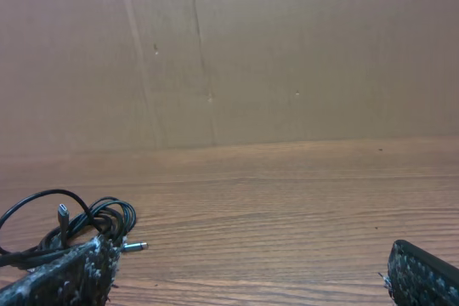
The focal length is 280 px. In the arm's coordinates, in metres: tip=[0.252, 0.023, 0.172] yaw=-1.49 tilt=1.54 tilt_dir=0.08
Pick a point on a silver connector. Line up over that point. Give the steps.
Silver connector: pixel (136, 246)
Where the gripper would land: below the picture
Gap right in the picture ≈ -0.179 m
Gap up in the picture ≈ 0.202 m
Picture right, in the arm's axes = (cos(yaw), sin(yaw)) = (cos(-1.49), sin(-1.49)) = (0.081, -0.997)
Picture up, in the arm's axes = (-sin(yaw), cos(yaw)) = (0.997, 0.081)
Move = gap right * picture right + gap up * picture up = -0.179 * (0.081, -0.997) + 0.202 * (0.997, 0.081) = (0.187, 0.195) m
New position = tip + move = (0.252, 0.023) + (0.187, 0.195) = (0.439, 0.218) m
Length of the move = sqrt(0.187^2 + 0.195^2) = 0.270 m
Lined up already (within 0.02 m)? 0.270 >= 0.02, so no
